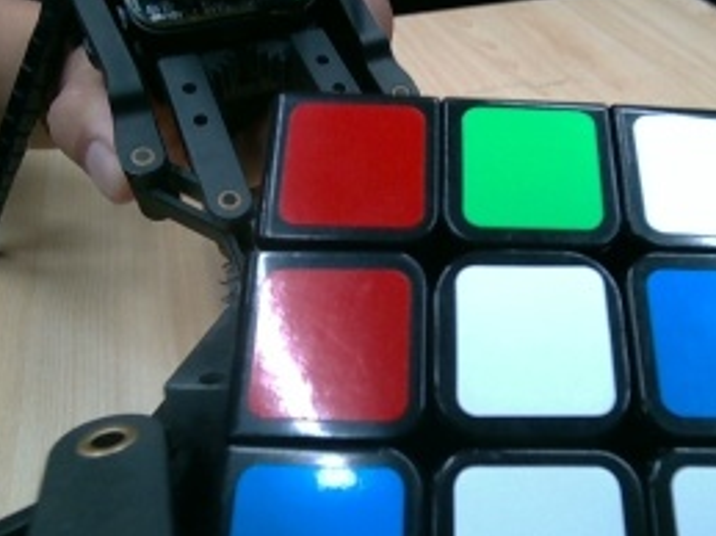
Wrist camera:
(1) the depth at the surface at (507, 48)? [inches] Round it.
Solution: 19
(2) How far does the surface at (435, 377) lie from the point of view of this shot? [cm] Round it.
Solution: 7
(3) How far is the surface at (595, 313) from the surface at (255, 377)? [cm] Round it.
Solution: 4
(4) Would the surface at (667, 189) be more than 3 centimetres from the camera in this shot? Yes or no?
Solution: Yes
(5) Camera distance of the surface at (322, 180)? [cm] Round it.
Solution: 8
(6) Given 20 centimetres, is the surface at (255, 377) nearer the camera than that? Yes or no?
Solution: Yes
